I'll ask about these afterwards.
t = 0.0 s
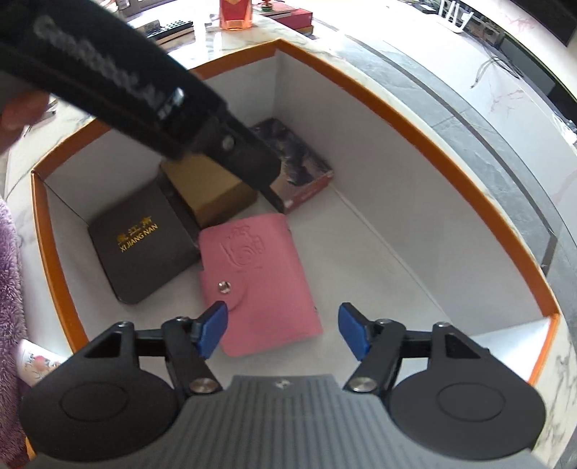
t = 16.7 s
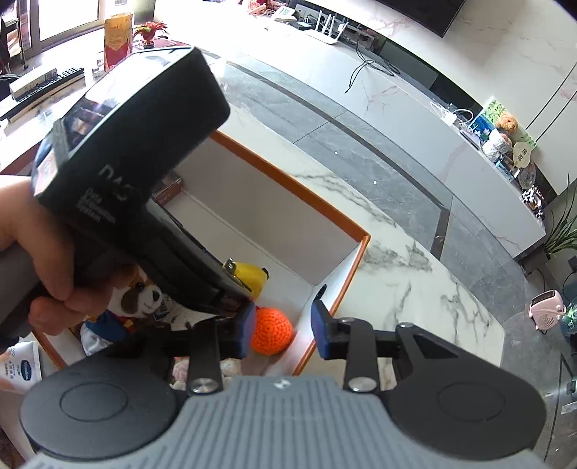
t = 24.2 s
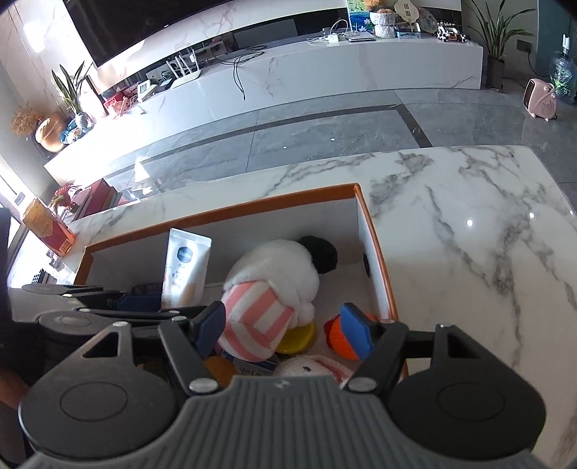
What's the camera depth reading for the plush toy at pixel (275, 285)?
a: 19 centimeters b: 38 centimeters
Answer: a
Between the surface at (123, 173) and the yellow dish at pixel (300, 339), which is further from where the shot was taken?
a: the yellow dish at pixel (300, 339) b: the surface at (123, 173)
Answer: b
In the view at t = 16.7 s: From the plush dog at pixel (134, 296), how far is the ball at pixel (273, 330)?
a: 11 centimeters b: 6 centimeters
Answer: a
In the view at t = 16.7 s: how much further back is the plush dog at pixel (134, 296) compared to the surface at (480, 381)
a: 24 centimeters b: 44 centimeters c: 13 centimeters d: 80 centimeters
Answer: c
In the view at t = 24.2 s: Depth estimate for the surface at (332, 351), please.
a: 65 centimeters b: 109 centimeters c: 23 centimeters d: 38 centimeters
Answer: c
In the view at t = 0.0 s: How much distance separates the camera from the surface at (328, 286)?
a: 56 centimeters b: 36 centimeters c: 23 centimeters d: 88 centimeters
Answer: c
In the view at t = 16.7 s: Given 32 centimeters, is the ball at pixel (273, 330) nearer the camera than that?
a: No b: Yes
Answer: b
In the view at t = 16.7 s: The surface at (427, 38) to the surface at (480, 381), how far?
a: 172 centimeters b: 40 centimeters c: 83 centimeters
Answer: a
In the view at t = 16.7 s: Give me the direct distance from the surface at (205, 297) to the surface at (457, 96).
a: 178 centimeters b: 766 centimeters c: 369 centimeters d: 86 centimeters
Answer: a
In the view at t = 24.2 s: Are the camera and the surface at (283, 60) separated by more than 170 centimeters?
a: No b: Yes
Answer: a
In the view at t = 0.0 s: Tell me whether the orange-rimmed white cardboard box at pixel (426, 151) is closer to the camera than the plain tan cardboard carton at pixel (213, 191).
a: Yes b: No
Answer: a
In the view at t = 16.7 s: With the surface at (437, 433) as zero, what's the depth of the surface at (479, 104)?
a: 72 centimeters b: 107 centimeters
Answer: b
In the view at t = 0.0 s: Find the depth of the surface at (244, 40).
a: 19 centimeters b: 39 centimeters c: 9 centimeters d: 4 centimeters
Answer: b
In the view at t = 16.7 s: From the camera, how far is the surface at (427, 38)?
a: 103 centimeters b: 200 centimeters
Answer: a
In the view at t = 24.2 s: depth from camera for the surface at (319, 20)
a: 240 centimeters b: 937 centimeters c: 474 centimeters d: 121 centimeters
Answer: d
